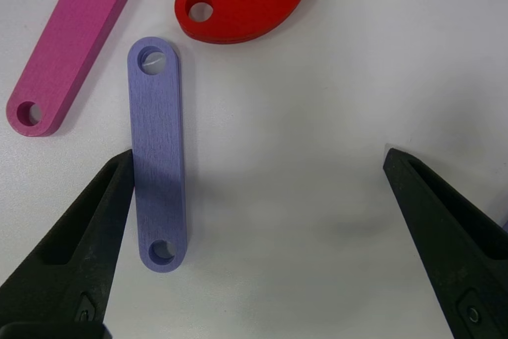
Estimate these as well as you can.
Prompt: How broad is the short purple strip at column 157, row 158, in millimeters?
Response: Just about 20 mm.

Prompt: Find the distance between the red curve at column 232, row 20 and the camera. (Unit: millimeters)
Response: That's 115 mm.

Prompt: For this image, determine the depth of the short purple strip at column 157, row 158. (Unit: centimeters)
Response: I'd say 12.0 cm.

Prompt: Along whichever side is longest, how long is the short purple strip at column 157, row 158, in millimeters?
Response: Estimated 88 mm.

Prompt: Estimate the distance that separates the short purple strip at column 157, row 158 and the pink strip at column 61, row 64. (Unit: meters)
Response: Around 0.048 m, point to point.

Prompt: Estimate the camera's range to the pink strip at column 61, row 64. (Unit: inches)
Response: Roughly 4.5 in.

